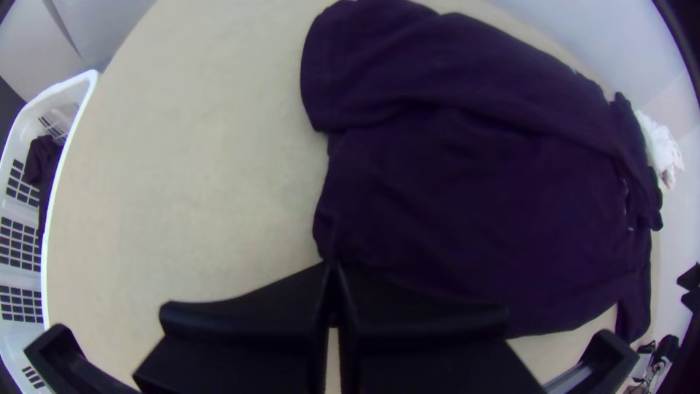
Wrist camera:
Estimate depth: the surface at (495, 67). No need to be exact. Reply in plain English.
That's 16 cm.
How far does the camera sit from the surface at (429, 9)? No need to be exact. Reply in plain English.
Estimated at 17 cm.
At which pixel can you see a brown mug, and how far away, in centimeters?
I'd need a view that shows the brown mug, and this one doesn't.
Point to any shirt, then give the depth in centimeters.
(473, 182), 14 cm
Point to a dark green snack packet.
This photo doesn't show any dark green snack packet.
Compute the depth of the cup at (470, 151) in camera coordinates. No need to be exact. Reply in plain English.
I'd need a view that shows the cup, and this one doesn't.
